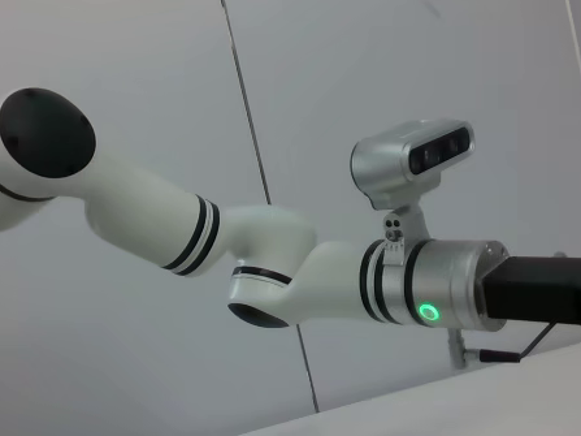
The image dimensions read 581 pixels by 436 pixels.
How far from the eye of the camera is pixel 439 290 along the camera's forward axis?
504 mm

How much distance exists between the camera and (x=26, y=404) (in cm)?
85.8

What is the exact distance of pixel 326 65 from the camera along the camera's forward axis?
2.913ft

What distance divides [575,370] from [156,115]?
52.8 cm

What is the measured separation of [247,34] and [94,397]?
1.430 feet

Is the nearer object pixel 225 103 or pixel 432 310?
pixel 432 310

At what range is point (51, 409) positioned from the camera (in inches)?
33.95

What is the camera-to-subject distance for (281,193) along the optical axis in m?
0.885

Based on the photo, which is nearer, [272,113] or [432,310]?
[432,310]

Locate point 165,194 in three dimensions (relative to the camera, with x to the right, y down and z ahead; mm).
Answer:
(-88, -17, 554)

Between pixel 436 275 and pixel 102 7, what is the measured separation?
520 millimetres

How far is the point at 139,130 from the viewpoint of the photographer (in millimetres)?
855

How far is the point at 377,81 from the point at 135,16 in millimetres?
278

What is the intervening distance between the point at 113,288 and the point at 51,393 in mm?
132

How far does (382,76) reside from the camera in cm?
89.9

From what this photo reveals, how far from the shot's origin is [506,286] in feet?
1.568

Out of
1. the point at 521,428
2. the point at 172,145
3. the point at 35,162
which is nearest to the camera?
the point at 35,162

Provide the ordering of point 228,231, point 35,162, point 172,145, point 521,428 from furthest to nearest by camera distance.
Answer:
point 172,145 → point 521,428 → point 228,231 → point 35,162

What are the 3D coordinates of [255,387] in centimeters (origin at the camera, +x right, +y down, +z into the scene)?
(-4.0, 19.3, 89.9)

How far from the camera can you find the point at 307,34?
34.76 inches

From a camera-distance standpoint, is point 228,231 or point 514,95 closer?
point 228,231

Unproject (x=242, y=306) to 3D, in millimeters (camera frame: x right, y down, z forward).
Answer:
(-37, 69, 610)

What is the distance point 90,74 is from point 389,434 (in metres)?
0.485
